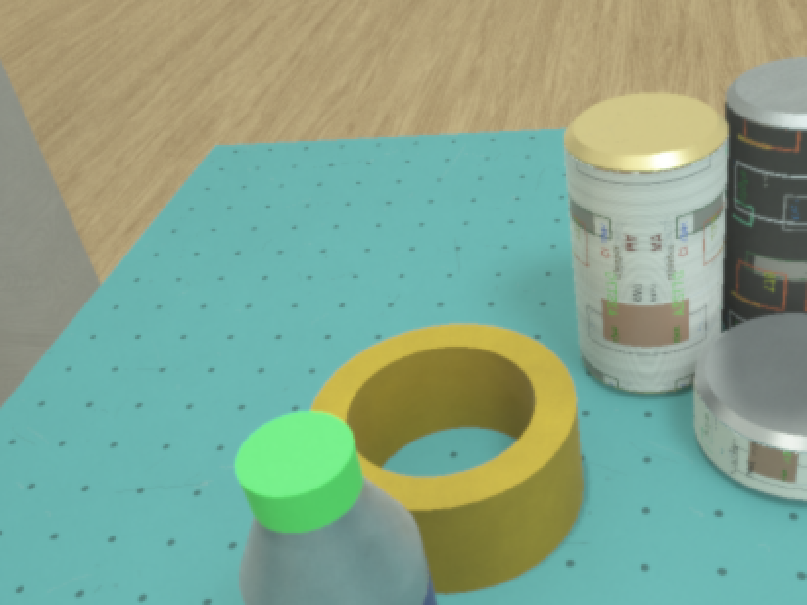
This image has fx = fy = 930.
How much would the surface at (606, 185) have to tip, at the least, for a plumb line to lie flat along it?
0 degrees
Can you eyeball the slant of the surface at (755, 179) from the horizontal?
90 degrees
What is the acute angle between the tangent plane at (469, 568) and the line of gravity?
0 degrees
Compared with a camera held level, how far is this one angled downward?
34 degrees
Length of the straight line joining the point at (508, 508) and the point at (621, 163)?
13.8 centimetres
